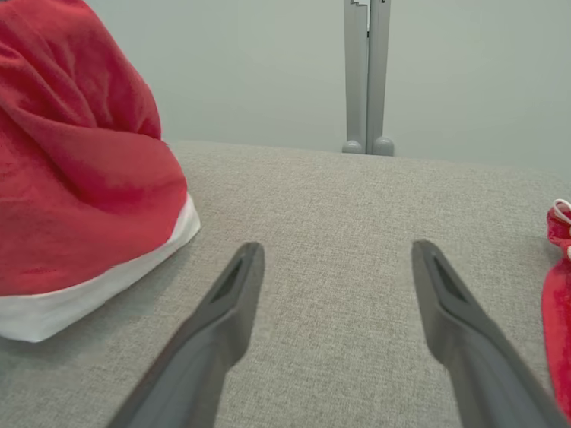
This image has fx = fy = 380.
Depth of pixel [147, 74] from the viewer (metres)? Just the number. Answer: 0.737
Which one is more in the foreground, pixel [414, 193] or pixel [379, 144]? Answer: pixel [414, 193]
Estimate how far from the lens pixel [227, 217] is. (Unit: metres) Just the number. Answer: 0.290
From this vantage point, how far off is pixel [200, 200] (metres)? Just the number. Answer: 0.317
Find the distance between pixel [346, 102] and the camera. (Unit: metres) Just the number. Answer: 0.643
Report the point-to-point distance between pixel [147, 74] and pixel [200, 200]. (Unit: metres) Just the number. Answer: 0.524
